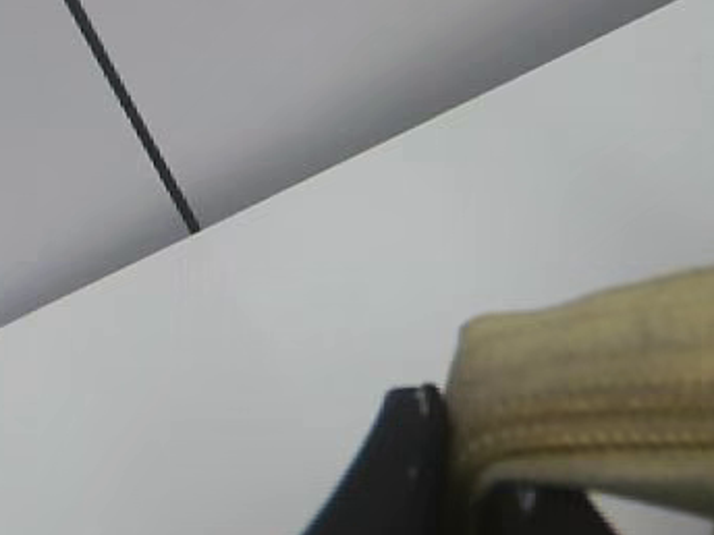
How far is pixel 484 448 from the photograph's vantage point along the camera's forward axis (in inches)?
3.92

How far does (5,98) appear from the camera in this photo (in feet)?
1.43

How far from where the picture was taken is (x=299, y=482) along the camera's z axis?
38.0 centimetres

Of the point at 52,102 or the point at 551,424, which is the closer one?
the point at 551,424

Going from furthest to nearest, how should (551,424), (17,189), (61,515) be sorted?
(17,189)
(61,515)
(551,424)

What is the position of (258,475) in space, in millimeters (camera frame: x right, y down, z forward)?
(-36, 76, 386)

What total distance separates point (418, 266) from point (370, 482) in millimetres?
337

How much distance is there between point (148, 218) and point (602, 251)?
219mm

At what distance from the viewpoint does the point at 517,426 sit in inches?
3.72

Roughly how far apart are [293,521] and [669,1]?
14.75 inches

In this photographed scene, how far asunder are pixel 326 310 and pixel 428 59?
0.16 m

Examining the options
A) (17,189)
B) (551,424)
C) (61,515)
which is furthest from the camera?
(17,189)

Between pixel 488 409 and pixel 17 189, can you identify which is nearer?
pixel 488 409

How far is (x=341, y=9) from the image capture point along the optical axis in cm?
48.1

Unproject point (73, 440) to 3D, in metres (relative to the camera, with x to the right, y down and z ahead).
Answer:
(-0.111, 0.067, 0.420)

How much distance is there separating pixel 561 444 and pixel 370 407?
0.30 m

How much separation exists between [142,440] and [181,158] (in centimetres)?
14.3

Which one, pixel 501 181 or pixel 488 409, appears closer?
pixel 488 409

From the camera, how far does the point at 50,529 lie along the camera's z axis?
39.5 centimetres

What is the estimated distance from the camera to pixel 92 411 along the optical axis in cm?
42.7

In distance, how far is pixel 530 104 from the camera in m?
0.48

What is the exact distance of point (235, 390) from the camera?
0.41 metres

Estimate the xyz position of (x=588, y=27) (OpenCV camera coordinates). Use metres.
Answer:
(0.130, -0.134, 0.557)
